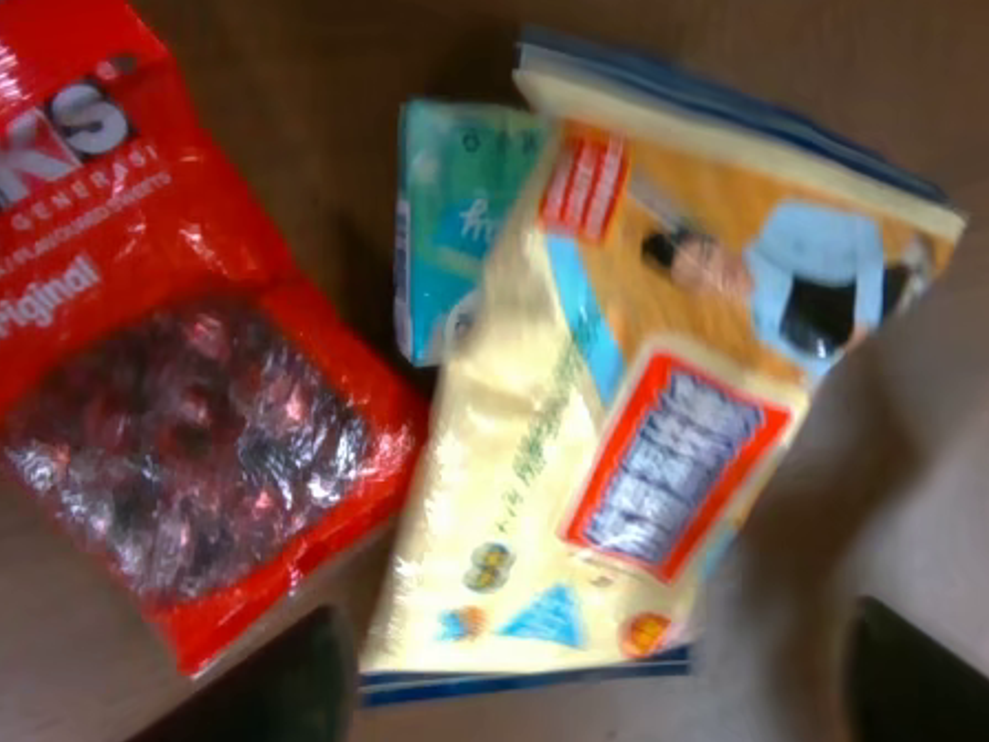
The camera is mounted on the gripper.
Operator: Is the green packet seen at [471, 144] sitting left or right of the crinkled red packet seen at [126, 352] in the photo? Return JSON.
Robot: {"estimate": "right"}
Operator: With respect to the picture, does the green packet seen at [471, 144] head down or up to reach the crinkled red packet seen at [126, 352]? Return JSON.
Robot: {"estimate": "down"}
